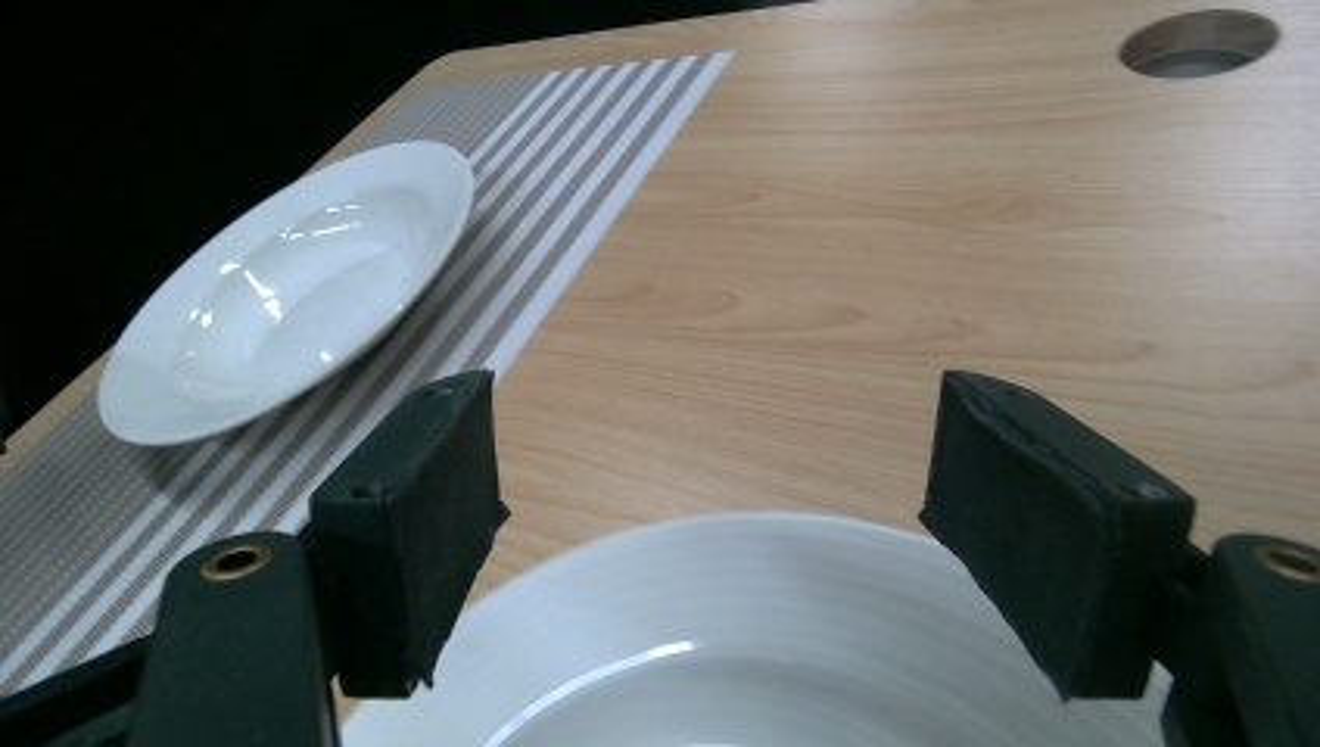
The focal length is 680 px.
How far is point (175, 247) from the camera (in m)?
0.872
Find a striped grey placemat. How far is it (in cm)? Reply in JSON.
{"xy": [94, 512], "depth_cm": 33.0}
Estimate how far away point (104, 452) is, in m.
0.363
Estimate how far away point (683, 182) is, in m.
0.328
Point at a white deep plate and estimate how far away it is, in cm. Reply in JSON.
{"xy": [287, 287], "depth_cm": 38.8}
